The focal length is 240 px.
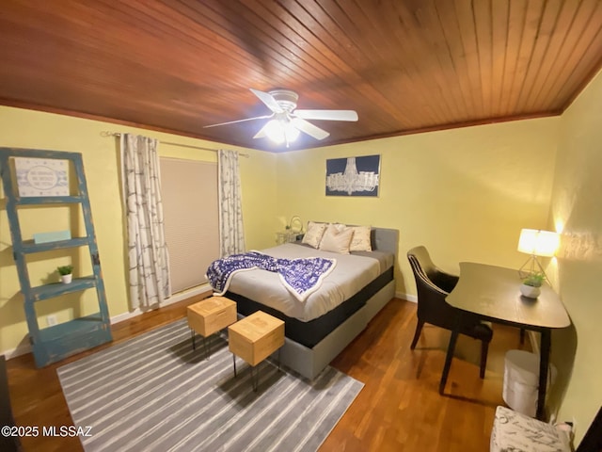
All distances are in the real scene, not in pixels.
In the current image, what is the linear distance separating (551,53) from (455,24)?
2.48ft

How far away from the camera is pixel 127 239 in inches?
116

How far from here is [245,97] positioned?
2.09 m

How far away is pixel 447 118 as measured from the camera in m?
2.71

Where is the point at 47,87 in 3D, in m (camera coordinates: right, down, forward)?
(-1.99, -1.09, 1.88)

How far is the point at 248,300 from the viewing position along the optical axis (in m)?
2.44

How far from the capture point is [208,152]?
3.66 meters

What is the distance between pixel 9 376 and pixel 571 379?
13.5 feet

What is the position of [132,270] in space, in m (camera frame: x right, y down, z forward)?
(-2.07, 0.55, 2.94)

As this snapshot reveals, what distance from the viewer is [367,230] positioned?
11.6 ft

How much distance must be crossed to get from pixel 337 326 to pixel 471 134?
2694 mm

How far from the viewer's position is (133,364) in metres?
2.17

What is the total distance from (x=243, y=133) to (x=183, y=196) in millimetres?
1241

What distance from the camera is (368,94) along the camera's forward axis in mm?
2035

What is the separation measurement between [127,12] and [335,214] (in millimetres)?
3386

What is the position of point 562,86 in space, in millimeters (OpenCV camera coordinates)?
(2031, -1083, 1854)

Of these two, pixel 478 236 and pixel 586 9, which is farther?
pixel 478 236

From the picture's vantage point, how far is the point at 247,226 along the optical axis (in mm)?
4422

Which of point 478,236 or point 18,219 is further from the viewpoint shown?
point 478,236

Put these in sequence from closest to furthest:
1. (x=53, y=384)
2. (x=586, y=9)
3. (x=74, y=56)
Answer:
1. (x=586, y=9)
2. (x=74, y=56)
3. (x=53, y=384)

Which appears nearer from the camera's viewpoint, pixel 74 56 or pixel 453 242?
pixel 74 56

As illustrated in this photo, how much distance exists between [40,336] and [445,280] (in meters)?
3.97

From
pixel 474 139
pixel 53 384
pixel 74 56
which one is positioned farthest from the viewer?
pixel 474 139
